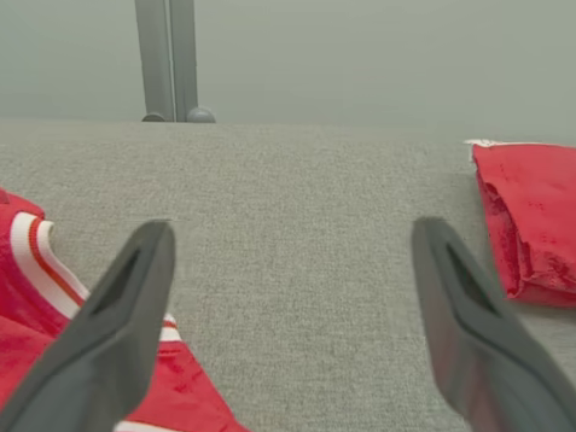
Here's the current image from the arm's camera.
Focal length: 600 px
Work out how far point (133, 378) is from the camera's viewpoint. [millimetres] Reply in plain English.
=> In camera coordinates, point (133, 378) has a depth of 87 mm.
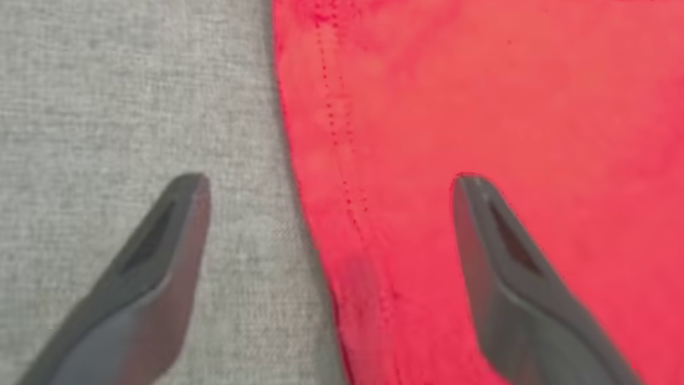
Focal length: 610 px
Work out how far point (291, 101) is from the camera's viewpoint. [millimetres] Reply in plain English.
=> In camera coordinates, point (291, 101) has a depth of 145 mm.
